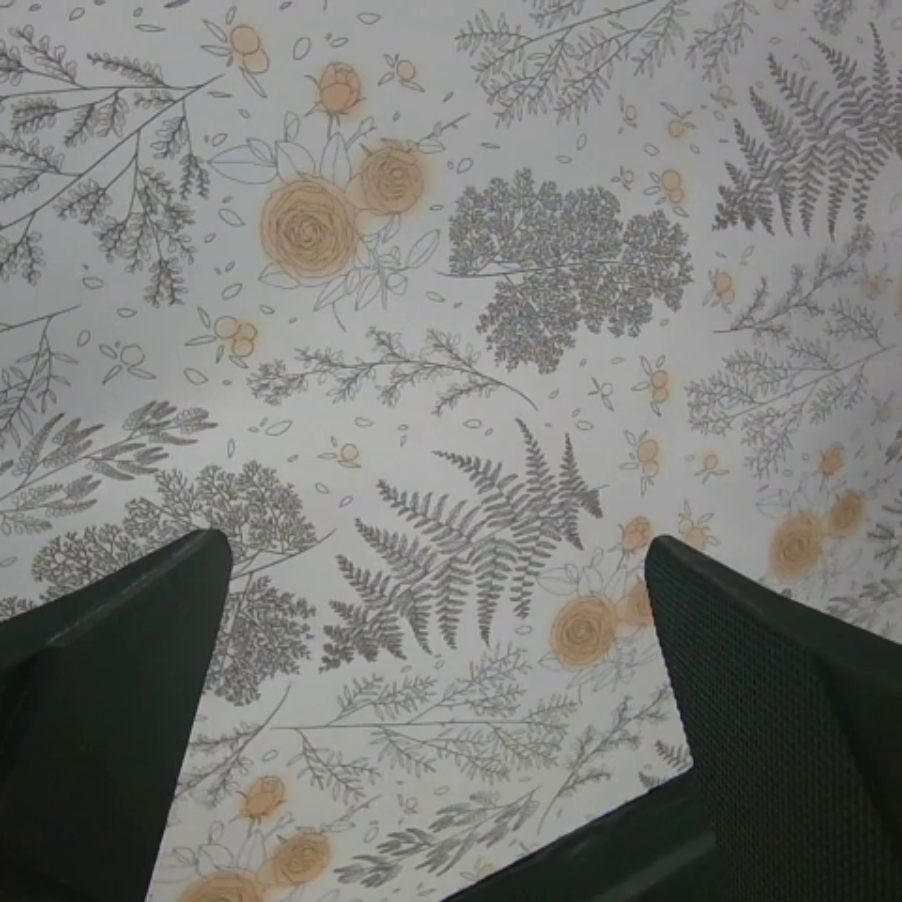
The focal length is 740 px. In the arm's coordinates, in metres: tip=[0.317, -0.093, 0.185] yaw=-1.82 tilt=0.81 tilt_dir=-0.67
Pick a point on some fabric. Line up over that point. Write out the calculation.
Fabric: pixel (446, 301)
Where the gripper would land: (272, 439)
Offset right in the picture: about 0.076 m
Offset up in the picture: about 0.058 m
Picture right, in the arm's axes = (cos(yaw), sin(yaw)) = (cos(-1.82), sin(-1.82)) = (-0.247, -0.969)
Picture up, in the arm's axes = (-sin(yaw), cos(yaw)) = (0.969, -0.247)
Move = offset right * picture right + offset up * picture up = 0.076 * (-0.247, -0.969) + 0.058 * (0.969, -0.247) = (0.037, -0.088) m
Target = tip + move = (0.317, -0.093) + (0.037, -0.088) = (0.354, -0.181) m
Distance to move = sqrt(0.037^2 + (-0.088)^2) = 0.095 m
Lined up to begin with (within 0.02 m)? 0.095 >= 0.02, so no
